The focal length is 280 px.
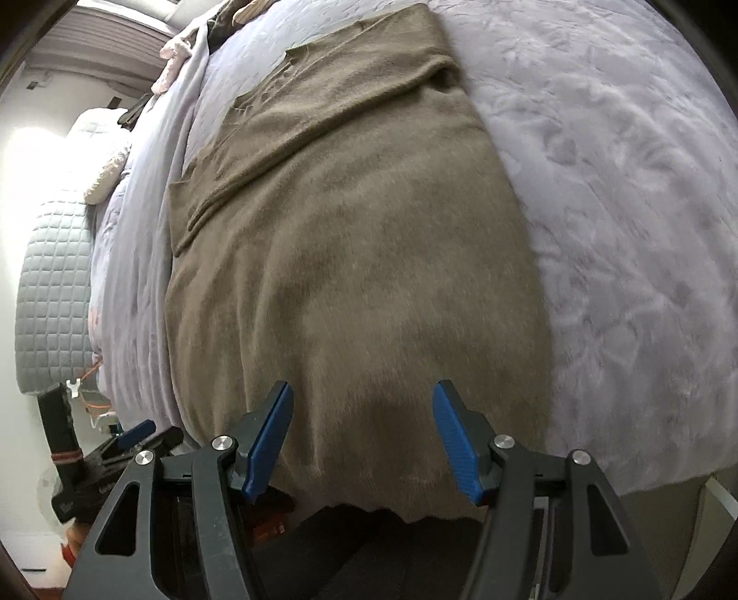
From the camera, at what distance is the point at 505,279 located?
13.4 cm

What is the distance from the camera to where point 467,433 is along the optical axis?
0.258 ft

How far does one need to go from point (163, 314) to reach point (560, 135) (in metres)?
0.50

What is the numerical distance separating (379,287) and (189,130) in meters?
0.61

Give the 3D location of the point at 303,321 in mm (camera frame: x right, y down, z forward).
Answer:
(-43, 5, 197)

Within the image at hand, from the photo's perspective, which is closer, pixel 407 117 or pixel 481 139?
pixel 481 139

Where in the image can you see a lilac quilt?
[622,207]

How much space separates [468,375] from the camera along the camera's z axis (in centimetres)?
13.7

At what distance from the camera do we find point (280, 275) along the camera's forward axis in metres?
0.21

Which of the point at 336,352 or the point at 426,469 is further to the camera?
the point at 336,352

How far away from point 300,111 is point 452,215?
0.21 metres

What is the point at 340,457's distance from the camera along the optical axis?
0.575 ft

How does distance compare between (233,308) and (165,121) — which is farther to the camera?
(165,121)

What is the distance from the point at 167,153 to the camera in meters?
0.43

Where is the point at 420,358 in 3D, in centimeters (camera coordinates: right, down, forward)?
(3.1, 2.4, 15.0)

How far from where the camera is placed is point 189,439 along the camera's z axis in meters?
0.30

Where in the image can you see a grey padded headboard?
[50,295]

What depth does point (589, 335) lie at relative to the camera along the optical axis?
4.39 inches

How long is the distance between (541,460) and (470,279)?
9.9 centimetres
